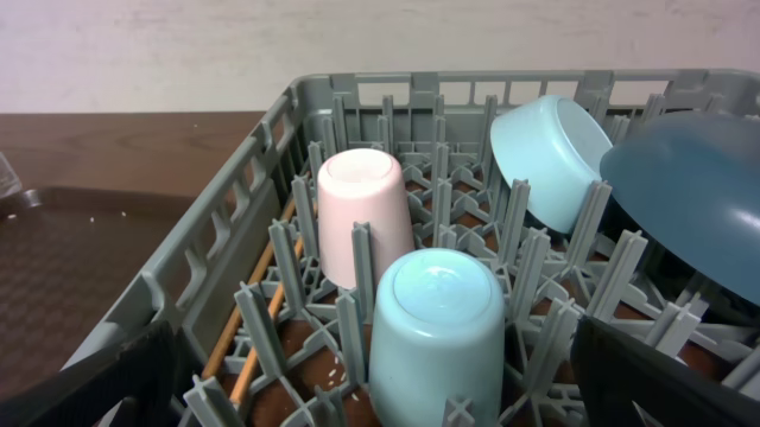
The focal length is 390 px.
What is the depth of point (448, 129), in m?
0.46
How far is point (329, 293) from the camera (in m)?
0.30
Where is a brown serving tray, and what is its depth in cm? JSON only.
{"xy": [83, 236], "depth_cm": 38.4}
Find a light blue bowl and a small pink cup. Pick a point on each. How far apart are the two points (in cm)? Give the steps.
Light blue bowl: at (550, 141), depth ≈ 27.9 cm
Small pink cup: at (360, 179), depth ≈ 25.0 cm
Difference across the image ≈ 14.0 cm
Depth difference = 27.9 − 25.0 = 2.9 cm
Distance = √(difference across the image² + depth difference²) = √(14.0² + 2.9²) = 14.3 cm
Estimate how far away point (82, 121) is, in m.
0.64
